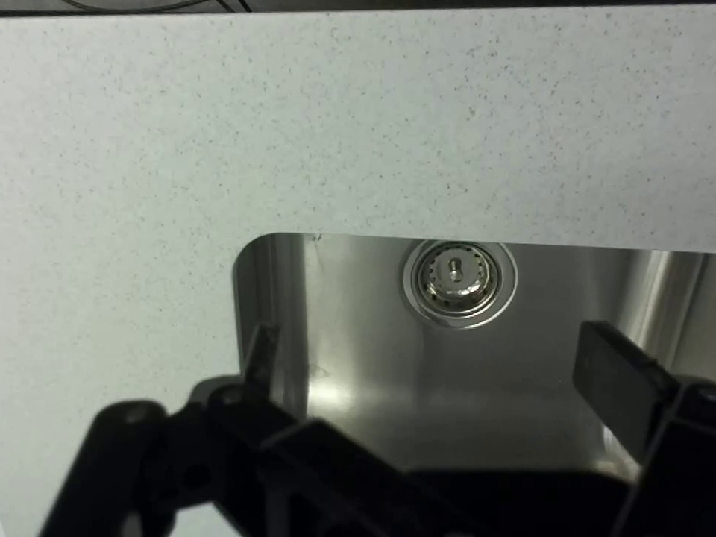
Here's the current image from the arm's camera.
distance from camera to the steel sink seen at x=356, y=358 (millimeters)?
Approx. 638 mm.

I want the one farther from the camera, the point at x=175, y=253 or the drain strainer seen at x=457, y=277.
The drain strainer seen at x=457, y=277.

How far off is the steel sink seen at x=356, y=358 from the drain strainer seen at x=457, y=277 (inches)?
Approx. 5.9 in.

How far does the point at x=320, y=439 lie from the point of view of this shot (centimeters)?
Approx. 9.4 cm.

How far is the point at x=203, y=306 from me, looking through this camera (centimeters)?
Approx. 44.6 cm.

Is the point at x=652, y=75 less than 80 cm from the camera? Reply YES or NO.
YES.

